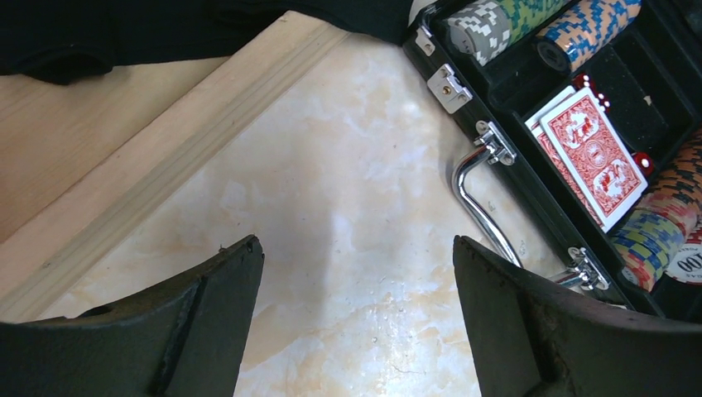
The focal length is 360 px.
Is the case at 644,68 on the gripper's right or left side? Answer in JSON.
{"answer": "right"}
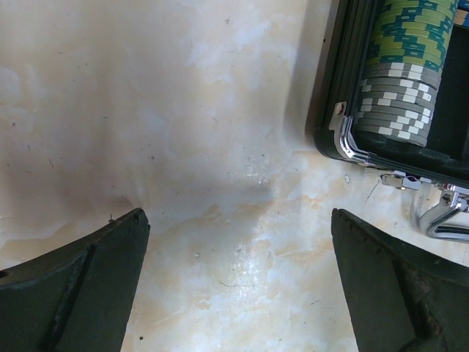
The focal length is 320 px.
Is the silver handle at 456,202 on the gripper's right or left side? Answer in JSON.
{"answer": "right"}
